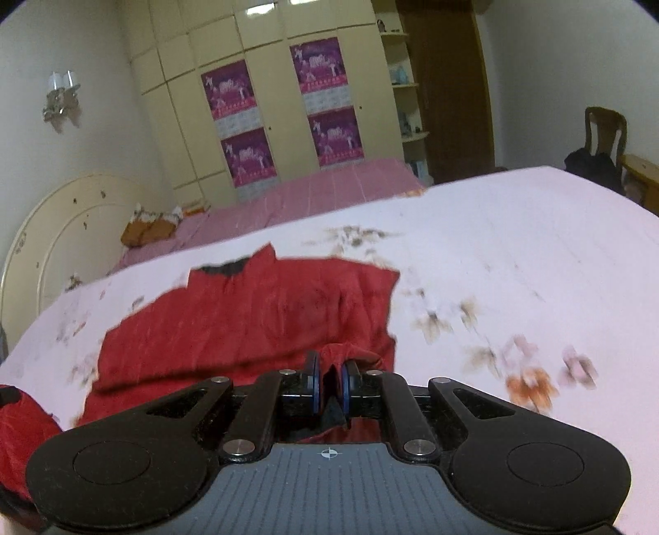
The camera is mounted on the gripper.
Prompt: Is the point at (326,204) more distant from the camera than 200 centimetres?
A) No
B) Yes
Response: A

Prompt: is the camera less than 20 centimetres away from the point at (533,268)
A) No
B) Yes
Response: A

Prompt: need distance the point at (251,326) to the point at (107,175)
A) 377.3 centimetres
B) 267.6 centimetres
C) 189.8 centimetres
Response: C

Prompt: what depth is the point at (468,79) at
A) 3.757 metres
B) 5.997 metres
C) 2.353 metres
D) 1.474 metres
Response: C

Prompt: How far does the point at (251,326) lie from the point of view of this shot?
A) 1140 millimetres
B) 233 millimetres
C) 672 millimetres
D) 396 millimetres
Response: D

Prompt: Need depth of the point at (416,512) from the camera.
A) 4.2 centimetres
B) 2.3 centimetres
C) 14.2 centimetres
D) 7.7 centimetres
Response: A

